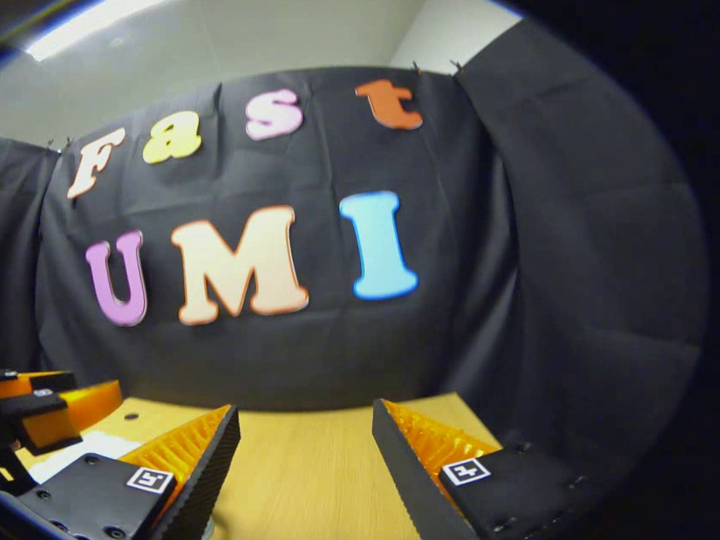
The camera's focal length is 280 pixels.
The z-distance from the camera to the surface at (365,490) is 33 cm.
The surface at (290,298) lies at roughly 68 cm from the camera.
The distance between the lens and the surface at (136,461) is 5 cm.
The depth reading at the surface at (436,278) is 73 cm.
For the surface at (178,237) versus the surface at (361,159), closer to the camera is the surface at (178,237).
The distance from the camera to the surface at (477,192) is 79 cm.
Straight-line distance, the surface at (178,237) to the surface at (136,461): 77 cm.
